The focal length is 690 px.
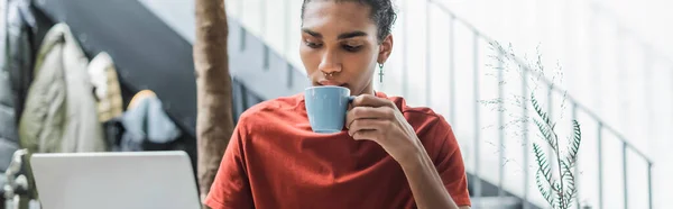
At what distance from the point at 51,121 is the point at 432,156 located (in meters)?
2.76

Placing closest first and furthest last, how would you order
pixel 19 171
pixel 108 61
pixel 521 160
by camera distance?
1. pixel 19 171
2. pixel 521 160
3. pixel 108 61

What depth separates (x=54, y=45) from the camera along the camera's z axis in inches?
139

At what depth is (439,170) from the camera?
1.12 metres

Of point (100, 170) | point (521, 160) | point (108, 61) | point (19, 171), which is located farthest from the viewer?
point (108, 61)

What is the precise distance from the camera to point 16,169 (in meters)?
1.90

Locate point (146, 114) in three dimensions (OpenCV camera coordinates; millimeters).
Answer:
(-987, 50, 3598)

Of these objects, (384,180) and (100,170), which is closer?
(384,180)

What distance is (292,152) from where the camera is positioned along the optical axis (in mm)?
1165

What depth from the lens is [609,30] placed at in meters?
2.85

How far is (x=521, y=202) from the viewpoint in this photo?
10.2 feet

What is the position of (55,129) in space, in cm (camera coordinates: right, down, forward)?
(-139, 12, 342)

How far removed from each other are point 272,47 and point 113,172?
2281 millimetres

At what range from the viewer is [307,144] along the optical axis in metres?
1.16

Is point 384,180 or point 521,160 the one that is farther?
point 521,160

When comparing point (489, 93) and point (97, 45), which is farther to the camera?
point (97, 45)

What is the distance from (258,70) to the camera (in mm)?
3592

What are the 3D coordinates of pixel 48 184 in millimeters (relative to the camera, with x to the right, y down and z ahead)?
(-569, 159, 1371)

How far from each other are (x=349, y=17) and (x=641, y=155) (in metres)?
1.93

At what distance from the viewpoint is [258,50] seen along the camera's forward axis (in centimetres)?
359

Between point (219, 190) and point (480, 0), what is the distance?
2.09 m

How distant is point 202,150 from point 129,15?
1612 millimetres

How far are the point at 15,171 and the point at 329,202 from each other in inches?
45.2
